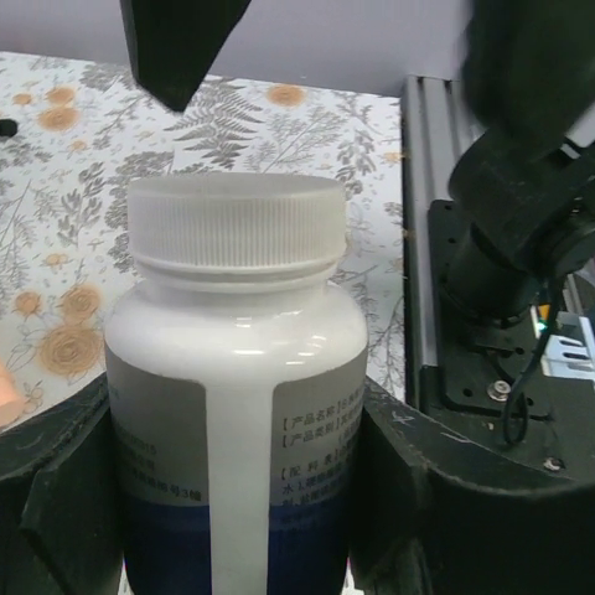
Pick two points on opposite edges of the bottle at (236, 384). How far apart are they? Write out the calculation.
Physical size ≈ 4.4 cm
Opposite edges: (108, 384), (363, 384)
Size in pixels = 363 - 108 = 255 px
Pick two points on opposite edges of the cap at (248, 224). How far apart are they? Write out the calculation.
Physical size ≈ 3.5 cm
Opposite edges: (130, 222), (345, 227)
Size in pixels = sqrt((345 - 130)^2 + (227 - 222)^2) = 215 px
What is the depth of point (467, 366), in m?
0.367
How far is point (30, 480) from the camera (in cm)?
7.2
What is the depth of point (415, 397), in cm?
36.8
